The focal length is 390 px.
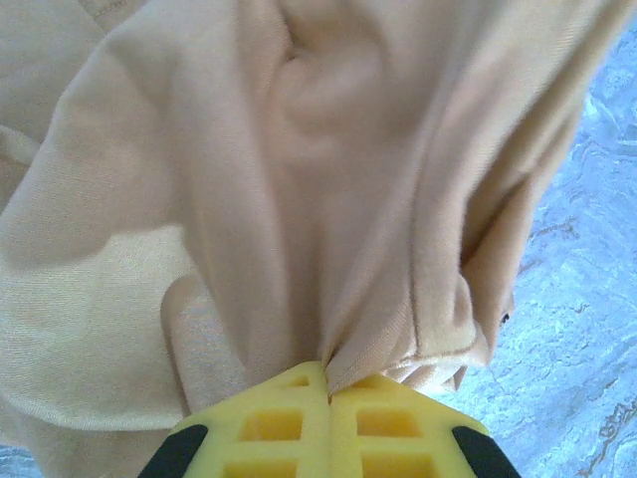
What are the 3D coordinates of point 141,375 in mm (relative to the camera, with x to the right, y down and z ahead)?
(-59, 45, 127)

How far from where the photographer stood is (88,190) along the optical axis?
118 millimetres

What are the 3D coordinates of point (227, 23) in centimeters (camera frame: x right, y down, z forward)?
(-3.2, -7.1, 12.8)

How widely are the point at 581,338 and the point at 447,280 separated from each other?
204 mm

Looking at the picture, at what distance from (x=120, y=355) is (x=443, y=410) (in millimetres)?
104

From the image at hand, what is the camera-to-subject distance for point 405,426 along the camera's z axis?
0.229 ft

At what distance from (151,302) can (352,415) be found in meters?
0.089

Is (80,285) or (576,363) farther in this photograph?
(576,363)

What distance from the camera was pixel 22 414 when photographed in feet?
0.390

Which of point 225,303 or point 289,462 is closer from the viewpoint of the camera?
point 289,462

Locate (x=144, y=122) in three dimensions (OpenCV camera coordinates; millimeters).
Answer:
(-58, -38, 126)

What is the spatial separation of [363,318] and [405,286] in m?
0.011

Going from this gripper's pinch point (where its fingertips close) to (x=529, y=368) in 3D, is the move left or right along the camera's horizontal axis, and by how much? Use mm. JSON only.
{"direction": "right", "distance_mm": 110}

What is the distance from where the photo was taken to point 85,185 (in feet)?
0.386

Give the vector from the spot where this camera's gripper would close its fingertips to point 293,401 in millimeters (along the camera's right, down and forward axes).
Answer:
(-7, -5, -21)

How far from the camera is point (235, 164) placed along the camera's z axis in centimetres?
11.5

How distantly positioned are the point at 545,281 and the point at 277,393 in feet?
0.676

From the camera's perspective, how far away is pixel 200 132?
0.118 meters

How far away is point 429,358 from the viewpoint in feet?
0.257

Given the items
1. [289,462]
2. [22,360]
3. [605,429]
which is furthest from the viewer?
[605,429]

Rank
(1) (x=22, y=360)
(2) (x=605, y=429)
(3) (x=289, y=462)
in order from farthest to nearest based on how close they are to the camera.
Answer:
(2) (x=605, y=429)
(1) (x=22, y=360)
(3) (x=289, y=462)

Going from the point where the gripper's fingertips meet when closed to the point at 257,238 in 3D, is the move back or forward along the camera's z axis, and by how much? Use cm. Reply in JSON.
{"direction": "forward", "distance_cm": 1.9}

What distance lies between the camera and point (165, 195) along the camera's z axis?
0.127 m

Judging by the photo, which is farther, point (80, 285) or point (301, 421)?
point (80, 285)

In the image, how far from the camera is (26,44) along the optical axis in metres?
0.137

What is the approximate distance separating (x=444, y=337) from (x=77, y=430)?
12.0 centimetres

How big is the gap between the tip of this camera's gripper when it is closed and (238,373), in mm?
44
